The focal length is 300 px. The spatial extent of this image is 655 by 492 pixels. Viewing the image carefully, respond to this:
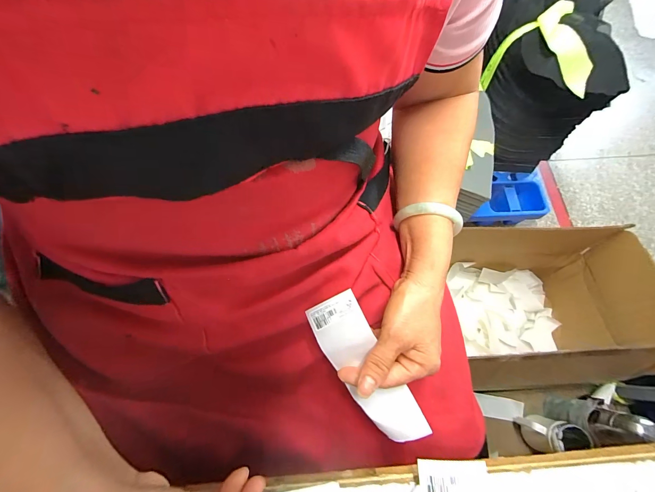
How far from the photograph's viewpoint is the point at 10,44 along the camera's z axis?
10.5cm

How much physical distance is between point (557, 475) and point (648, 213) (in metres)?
1.45

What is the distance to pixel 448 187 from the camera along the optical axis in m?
0.31

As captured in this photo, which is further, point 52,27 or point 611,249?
point 611,249

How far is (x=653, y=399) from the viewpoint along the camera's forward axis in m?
0.77

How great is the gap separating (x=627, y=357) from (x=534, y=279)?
302 mm

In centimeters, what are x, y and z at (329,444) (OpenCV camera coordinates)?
(0.3, 23.9, 36.4)

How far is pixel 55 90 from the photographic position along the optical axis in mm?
116

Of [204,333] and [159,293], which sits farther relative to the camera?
[204,333]

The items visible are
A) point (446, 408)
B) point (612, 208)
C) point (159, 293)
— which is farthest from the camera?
point (612, 208)

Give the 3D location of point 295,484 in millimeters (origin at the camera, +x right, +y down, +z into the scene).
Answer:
(-26, 191, 243)

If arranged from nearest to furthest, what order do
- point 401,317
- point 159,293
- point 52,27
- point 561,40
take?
1. point 52,27
2. point 159,293
3. point 401,317
4. point 561,40

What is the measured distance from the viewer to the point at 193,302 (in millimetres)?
242

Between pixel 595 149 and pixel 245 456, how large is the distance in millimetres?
1682

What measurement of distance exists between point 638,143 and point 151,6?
72.84 inches

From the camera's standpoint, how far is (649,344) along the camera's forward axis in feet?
2.33

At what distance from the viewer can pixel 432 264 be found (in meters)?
0.28

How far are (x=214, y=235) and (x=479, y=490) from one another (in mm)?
273

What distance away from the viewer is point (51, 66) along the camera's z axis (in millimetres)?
112

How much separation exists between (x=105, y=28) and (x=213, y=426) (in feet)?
1.22

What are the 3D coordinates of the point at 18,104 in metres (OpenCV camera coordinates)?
(-0.116, -0.053, 0.114)

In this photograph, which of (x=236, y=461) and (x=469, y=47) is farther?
(x=236, y=461)

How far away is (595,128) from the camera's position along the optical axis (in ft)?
4.42
